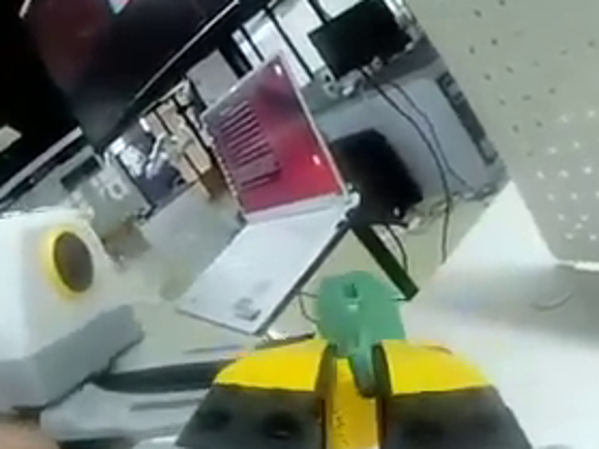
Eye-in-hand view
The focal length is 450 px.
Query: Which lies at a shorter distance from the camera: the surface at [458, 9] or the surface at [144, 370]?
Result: The surface at [144, 370], I think.
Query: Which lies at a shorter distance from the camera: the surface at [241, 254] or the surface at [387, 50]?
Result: The surface at [241, 254], I think.
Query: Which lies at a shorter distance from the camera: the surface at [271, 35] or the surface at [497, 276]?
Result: The surface at [497, 276], I think.
